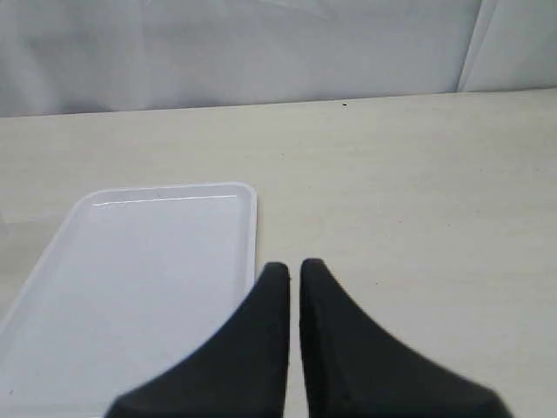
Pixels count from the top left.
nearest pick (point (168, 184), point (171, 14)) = point (168, 184)
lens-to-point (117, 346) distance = 0.33 m
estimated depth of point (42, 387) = 0.31 m
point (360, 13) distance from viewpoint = 0.60 m
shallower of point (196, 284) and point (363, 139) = point (196, 284)
